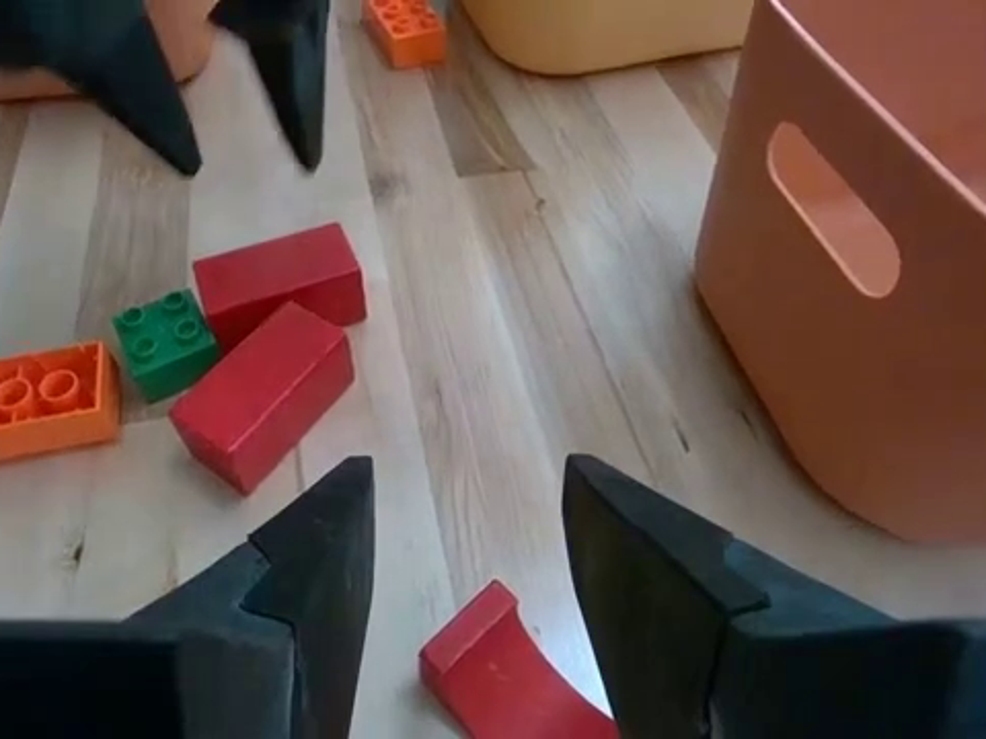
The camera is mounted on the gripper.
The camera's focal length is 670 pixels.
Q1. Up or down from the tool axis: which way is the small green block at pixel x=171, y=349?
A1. down

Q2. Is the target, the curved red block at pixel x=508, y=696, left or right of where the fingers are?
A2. right

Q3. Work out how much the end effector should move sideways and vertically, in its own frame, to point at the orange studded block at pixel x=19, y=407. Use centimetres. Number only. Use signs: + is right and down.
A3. [-14.2, 3.5]

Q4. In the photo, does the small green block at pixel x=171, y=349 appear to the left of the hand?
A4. yes

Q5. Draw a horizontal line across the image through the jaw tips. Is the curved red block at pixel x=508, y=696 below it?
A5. yes

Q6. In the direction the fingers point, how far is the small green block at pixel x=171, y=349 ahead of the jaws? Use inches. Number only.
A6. 5.4

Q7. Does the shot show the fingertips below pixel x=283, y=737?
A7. no

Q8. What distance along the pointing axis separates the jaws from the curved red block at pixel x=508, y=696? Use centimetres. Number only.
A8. 4.5

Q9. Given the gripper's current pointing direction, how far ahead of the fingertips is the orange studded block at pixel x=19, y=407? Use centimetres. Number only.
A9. 11.4

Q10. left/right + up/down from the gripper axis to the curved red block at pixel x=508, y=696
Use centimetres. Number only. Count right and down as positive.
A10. [2.0, 9.2]

